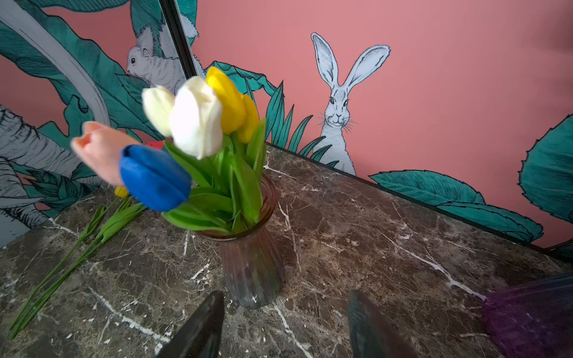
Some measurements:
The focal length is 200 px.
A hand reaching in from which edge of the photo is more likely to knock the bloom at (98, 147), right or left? Left
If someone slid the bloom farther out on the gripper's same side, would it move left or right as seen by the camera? Left
